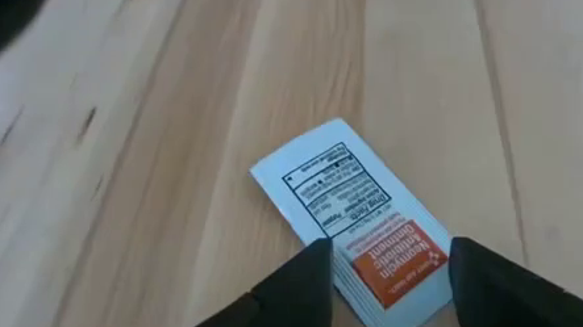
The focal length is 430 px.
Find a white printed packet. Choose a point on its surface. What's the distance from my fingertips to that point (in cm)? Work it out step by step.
Where the fingertips would meet: at (394, 261), depth ≈ 11.0 cm
White printed packet: at (342, 200), depth ≈ 11.7 cm
Ahead = object depth − fingertip depth = 11.7 − 11.0 = 0.7 cm
Right of the fingertips ≈ -1.4 cm
Down from the fingertips ≈ -1.5 cm
Straight-line distance = √(ahead² + right² + down²) = √(0.7² + (-1.4)² + (-1.5)²) = 2.2 cm
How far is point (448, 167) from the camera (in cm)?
12.2
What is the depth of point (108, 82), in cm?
14.6
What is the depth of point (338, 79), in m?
0.142
